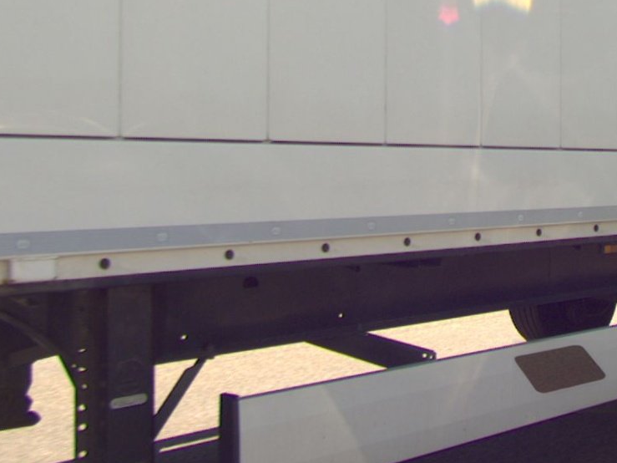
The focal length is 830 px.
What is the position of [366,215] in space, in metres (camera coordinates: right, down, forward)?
(0.17, -0.04, 2.39)

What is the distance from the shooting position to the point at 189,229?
2.12 metres

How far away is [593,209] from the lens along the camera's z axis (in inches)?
113

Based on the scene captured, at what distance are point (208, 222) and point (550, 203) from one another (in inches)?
48.2

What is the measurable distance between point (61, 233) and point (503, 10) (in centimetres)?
164

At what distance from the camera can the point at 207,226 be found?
2.14m

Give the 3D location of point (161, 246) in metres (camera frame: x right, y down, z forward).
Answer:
(-0.35, 0.03, 2.15)

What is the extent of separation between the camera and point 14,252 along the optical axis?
195cm

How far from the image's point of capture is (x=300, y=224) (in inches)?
89.2

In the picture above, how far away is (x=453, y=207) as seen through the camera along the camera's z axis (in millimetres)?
2578

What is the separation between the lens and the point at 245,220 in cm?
222

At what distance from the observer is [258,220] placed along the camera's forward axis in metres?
2.22

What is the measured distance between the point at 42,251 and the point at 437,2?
4.65 ft

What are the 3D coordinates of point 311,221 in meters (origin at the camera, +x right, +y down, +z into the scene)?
(0.02, -0.02, 2.28)

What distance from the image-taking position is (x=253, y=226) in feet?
7.22

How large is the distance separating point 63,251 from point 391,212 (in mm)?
987
